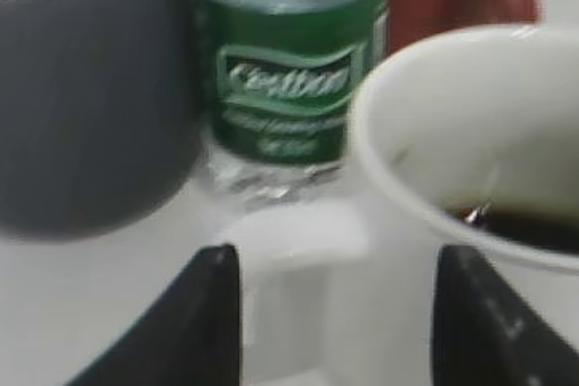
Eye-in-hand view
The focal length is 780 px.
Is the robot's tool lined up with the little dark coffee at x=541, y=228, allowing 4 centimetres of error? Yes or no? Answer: no
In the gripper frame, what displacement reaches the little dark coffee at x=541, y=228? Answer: 5.5 centimetres right, 3.1 centimetres down and 7.9 centimetres forward
